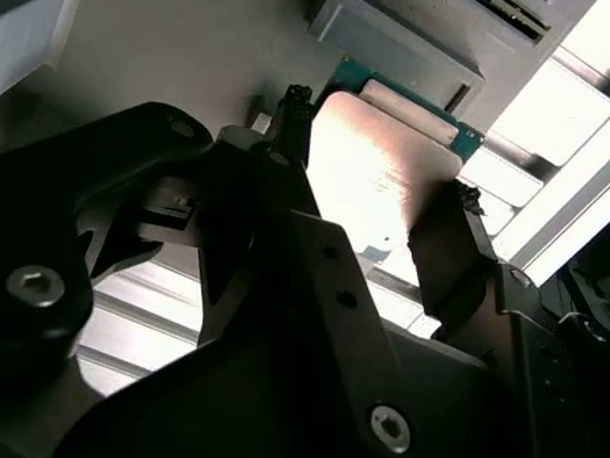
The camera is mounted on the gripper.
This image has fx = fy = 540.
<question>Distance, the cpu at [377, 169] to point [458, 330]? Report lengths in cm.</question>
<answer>4.8 cm.</answer>
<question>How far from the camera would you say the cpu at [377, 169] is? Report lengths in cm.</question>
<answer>14.2 cm.</answer>
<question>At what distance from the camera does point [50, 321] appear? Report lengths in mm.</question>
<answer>64 mm.</answer>
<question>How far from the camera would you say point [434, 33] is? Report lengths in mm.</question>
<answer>170 mm.</answer>
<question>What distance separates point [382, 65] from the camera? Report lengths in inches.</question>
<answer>6.6 in.</answer>
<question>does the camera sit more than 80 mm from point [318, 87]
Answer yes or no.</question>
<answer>Yes.</answer>
